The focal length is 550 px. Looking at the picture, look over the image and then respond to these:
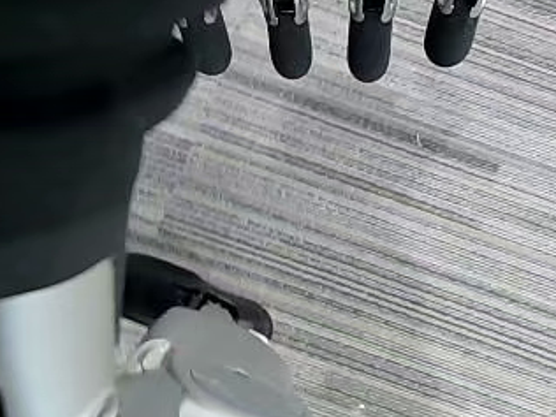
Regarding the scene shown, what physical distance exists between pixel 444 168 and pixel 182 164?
0.931 ft

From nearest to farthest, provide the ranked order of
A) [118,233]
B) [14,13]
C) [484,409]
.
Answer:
[14,13]
[118,233]
[484,409]

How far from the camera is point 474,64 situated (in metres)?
0.606

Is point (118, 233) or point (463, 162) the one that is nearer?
point (118, 233)

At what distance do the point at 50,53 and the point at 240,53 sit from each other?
0.579 meters

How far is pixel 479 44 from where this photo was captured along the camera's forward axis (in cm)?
60.9

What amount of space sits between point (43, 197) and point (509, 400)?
1.955 feet

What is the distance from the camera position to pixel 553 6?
613mm

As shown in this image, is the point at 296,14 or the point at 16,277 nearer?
the point at 16,277

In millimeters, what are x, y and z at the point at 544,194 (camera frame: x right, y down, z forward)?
(291, -15, 585)

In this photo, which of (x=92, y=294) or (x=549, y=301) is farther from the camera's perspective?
(x=549, y=301)

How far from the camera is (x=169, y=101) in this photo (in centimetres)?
7.6

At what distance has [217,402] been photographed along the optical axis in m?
0.243

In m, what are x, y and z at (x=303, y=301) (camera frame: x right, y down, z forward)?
(0.027, 0.097, 0.581)

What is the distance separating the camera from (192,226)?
1.950 ft

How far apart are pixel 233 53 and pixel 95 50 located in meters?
0.577

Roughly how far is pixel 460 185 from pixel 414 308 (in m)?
0.142

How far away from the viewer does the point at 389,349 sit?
1.876 feet

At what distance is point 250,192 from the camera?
59.6 cm

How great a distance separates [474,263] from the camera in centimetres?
57.8

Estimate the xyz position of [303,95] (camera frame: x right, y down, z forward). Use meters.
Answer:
(0.028, -0.124, 0.607)

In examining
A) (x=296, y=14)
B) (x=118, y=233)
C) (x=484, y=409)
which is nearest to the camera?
(x=118, y=233)

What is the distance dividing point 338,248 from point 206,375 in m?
0.337
